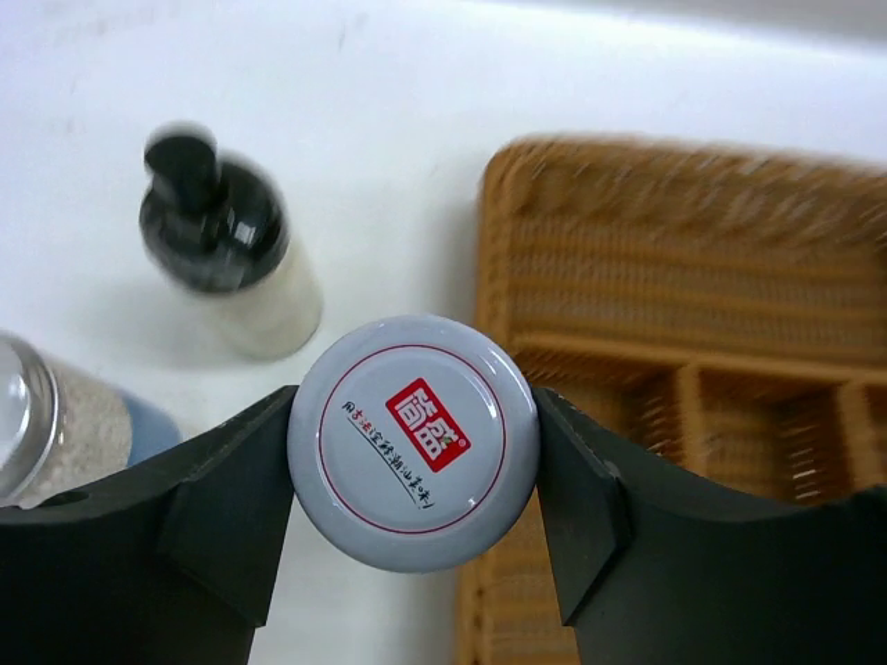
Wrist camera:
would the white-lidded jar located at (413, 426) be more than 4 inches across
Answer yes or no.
No
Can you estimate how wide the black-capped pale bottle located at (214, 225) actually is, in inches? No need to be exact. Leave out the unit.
2
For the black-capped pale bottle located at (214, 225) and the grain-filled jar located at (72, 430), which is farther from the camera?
black-capped pale bottle
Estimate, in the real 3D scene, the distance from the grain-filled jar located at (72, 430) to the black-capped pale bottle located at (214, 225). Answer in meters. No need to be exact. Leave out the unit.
0.09
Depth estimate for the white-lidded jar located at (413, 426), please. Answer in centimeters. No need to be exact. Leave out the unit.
13
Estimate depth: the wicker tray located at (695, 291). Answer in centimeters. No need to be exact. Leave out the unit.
33
